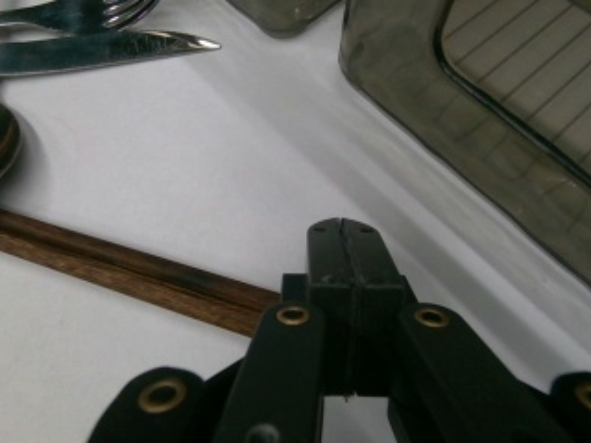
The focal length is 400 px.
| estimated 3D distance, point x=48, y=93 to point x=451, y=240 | 5.7 in |
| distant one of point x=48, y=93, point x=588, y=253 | Point x=48, y=93 |
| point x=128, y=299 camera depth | 4.4 in |
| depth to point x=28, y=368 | 4.2 in |
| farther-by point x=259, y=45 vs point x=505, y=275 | 1.4 in |
